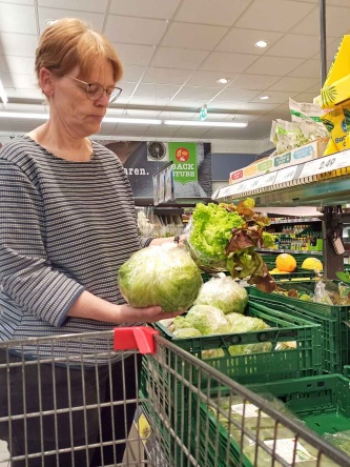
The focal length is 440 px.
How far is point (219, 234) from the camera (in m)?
1.176
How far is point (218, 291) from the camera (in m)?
2.229
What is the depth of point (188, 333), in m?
1.793
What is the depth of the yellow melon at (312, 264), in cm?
340.2
